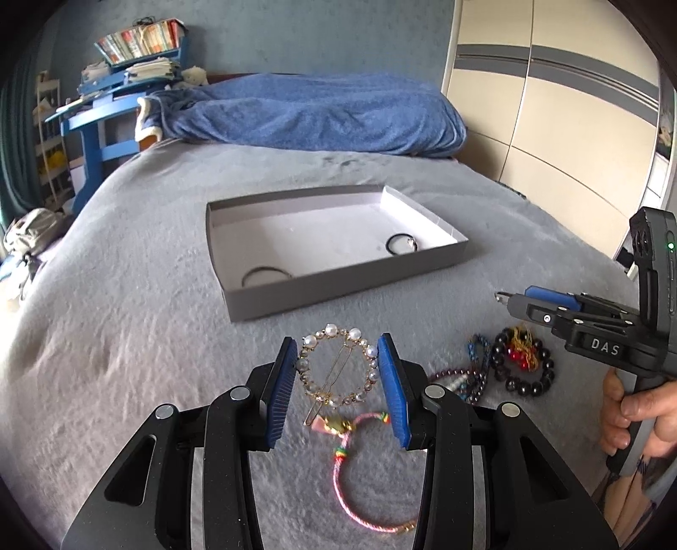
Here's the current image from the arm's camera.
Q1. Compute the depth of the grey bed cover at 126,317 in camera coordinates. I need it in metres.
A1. 0.183 metres

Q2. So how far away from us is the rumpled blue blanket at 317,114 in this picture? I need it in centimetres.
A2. 85.5 centimetres

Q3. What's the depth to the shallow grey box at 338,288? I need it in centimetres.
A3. 23.5 centimetres

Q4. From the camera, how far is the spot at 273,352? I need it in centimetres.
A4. 18.8 centimetres

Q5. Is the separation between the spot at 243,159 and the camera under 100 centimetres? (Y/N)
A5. Y

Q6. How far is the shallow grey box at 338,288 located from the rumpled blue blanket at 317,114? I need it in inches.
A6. 35.3 inches

